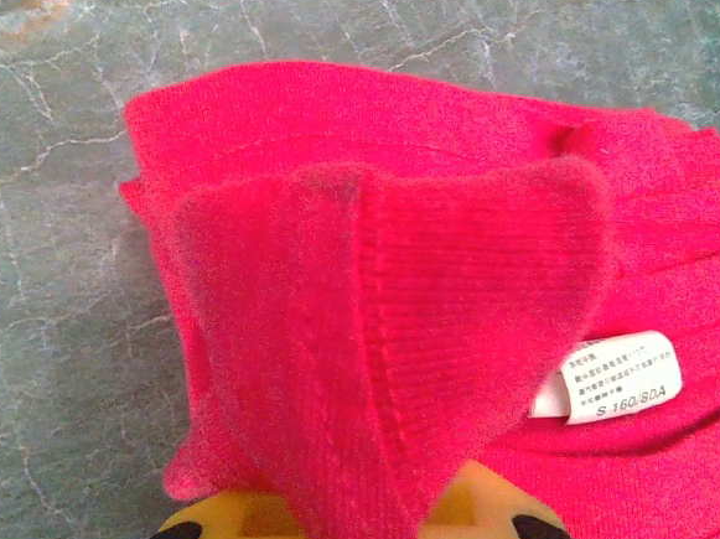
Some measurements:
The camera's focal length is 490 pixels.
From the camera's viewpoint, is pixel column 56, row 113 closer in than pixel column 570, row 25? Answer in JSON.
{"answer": true}
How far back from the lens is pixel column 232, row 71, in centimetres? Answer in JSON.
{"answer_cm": 12.1}
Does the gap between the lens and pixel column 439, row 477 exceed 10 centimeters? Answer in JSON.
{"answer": false}
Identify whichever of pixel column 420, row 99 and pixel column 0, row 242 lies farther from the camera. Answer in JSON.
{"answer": "pixel column 420, row 99"}
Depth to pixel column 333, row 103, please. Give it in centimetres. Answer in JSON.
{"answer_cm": 12.8}
